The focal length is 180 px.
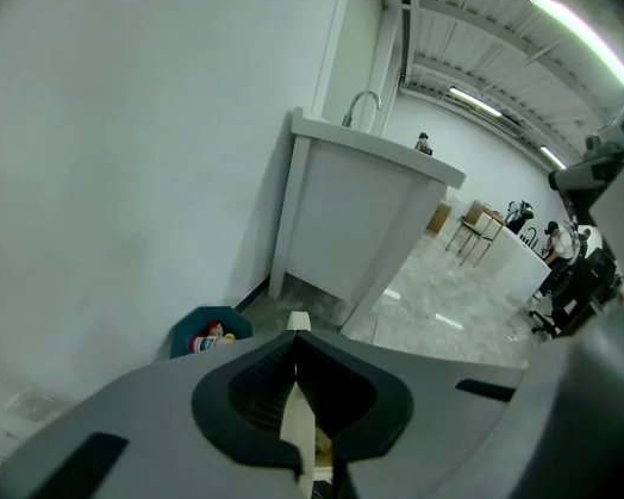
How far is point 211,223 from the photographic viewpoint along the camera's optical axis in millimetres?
381

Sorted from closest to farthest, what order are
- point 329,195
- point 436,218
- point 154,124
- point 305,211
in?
point 154,124
point 329,195
point 305,211
point 436,218

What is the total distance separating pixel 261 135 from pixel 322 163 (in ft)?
0.704

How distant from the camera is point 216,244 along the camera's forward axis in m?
0.427

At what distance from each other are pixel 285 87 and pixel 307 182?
0.983 feet

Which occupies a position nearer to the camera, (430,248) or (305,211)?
(305,211)

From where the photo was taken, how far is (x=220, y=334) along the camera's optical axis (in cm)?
46.7

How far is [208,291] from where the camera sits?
1.559 feet

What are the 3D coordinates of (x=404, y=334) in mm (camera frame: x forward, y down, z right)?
(934, 480, 528)

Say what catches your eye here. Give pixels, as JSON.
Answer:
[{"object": "lid", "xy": [295, 417]}]

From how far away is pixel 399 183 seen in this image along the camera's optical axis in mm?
483

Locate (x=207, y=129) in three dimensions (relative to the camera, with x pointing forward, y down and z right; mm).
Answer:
(257, -222, -188)

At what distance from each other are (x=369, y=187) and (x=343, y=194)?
0.086 metres

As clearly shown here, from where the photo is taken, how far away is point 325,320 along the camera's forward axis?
2.875 ft

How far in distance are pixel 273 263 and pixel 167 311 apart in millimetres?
479

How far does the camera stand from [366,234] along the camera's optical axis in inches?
23.50

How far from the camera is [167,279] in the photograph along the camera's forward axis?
31.7 centimetres

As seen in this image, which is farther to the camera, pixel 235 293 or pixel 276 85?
pixel 235 293
